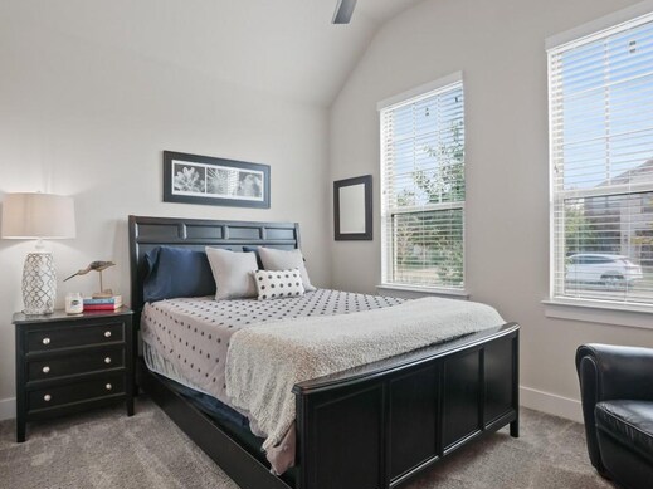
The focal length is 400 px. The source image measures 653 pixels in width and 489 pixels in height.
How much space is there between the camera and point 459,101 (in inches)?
135

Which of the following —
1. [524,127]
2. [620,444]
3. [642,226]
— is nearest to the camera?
[620,444]

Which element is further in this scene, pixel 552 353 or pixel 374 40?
pixel 374 40

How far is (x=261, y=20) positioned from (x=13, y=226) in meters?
2.59

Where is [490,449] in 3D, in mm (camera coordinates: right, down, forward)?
(952, 1196, 2368)

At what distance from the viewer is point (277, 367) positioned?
5.32ft

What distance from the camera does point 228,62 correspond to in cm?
370

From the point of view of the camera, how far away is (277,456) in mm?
1478

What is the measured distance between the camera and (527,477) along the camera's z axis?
209 cm

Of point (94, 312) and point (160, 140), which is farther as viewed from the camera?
point (160, 140)

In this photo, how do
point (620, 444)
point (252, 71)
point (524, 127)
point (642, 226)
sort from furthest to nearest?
1. point (252, 71)
2. point (524, 127)
3. point (642, 226)
4. point (620, 444)

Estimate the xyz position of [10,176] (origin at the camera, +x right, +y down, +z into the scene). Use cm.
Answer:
(-227, -49, 275)

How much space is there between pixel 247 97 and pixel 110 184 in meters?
1.63

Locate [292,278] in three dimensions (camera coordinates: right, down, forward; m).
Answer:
(-0.29, 0.28, 3.31)

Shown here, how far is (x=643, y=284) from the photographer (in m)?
2.54

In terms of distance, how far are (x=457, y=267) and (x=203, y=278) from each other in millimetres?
2188

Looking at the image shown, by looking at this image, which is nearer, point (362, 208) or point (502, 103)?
point (502, 103)

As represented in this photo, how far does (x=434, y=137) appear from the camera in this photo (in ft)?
12.0

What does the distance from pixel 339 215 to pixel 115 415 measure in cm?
288

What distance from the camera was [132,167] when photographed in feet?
10.9

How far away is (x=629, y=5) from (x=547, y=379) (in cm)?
251

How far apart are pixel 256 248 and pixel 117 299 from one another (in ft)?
4.34

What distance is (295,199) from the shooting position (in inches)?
174
